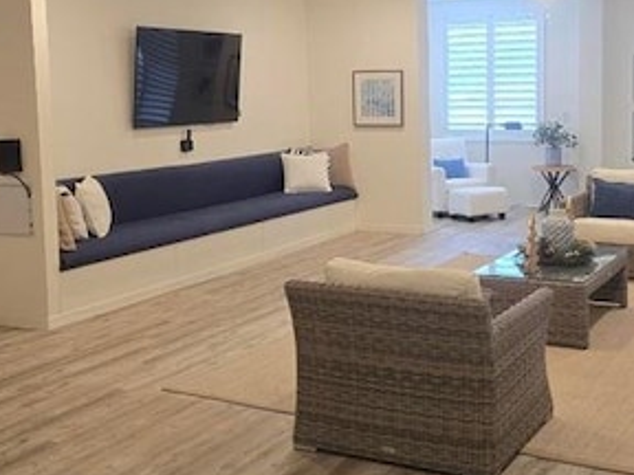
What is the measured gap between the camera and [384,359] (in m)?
3.71

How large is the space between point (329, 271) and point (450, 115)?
27.2ft

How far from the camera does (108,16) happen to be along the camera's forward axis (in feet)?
24.0

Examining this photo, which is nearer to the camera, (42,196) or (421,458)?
(421,458)

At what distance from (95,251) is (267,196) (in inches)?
108

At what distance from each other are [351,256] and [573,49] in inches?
168

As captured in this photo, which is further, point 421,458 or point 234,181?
point 234,181

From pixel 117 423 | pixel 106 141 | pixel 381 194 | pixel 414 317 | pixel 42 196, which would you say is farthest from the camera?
pixel 381 194

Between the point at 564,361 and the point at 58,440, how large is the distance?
2696mm

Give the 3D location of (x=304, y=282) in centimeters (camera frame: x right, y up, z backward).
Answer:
(-5, -19, -386)

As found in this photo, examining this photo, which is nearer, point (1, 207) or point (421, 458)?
point (421, 458)

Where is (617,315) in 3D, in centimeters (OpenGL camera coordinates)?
(200, -52, -599)

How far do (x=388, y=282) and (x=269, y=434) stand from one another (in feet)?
3.52

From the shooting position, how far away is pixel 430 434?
372 centimetres

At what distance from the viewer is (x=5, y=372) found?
5.36m

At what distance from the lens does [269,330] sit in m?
6.03

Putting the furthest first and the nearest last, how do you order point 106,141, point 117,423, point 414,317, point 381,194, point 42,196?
point 381,194 → point 106,141 → point 42,196 → point 117,423 → point 414,317

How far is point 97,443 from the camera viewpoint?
4267 mm

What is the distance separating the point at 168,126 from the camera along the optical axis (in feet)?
26.3

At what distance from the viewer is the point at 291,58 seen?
9589mm

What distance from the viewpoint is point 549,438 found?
13.3 ft

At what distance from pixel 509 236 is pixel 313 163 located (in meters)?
2.13

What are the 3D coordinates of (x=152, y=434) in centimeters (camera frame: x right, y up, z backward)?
(-75, -91, -435)
